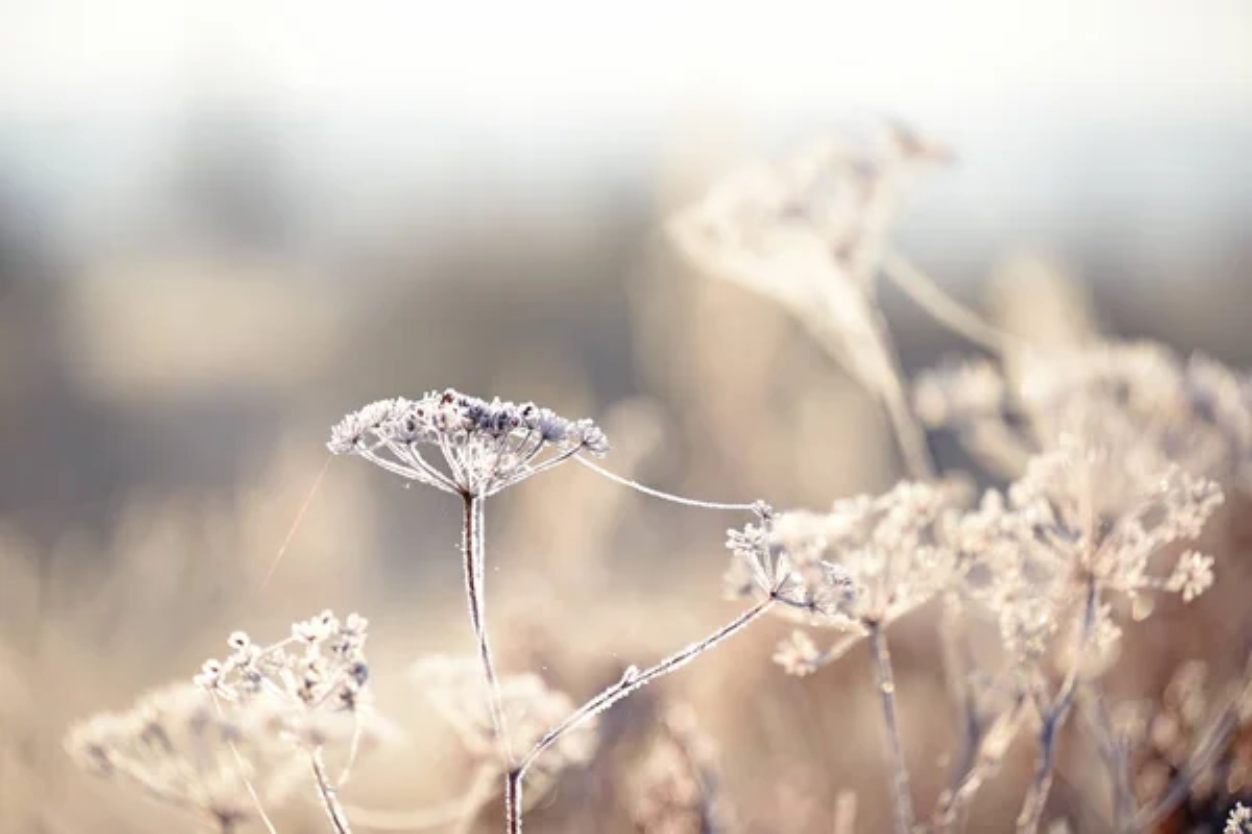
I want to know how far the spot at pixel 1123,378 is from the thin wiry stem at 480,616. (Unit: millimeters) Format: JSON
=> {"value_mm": 255}
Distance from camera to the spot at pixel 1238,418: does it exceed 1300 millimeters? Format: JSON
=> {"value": false}
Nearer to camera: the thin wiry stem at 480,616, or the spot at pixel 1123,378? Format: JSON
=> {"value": "thin wiry stem at 480,616"}
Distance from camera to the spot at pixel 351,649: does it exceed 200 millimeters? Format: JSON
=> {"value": true}
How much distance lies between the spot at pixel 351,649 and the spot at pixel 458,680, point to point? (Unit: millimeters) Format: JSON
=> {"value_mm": 100}
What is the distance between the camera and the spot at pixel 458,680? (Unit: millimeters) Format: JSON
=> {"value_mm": 507}
